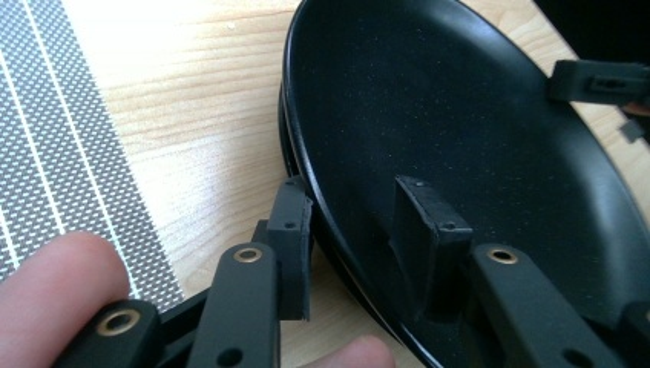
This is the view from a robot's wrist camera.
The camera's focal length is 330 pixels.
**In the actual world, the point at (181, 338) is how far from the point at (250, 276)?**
That's roughly 1.7 cm.

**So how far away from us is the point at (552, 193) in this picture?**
The depth is 19.9 cm.

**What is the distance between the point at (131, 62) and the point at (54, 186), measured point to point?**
Around 6.3 cm.

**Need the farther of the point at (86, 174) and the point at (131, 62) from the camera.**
The point at (131, 62) is farther.

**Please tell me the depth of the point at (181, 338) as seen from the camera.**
It's 6.2 cm away.

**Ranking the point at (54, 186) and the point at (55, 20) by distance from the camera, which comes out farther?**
I think the point at (55, 20).

